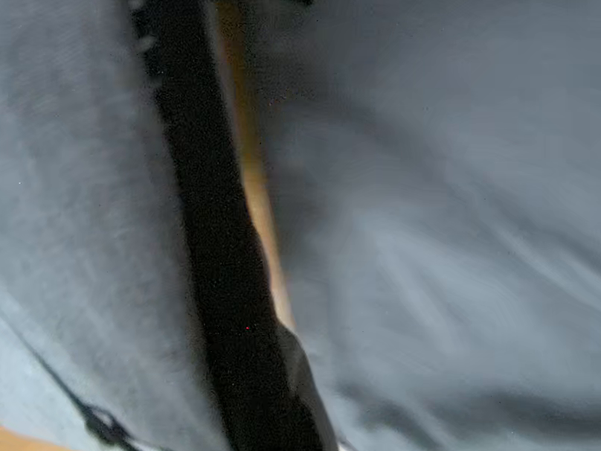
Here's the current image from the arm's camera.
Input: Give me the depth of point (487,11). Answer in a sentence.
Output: Point (487,11) sits about 16.6 cm away.
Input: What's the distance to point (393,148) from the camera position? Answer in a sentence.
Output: It's 17.9 cm away.
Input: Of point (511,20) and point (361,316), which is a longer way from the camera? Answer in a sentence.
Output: I'd go with point (361,316).
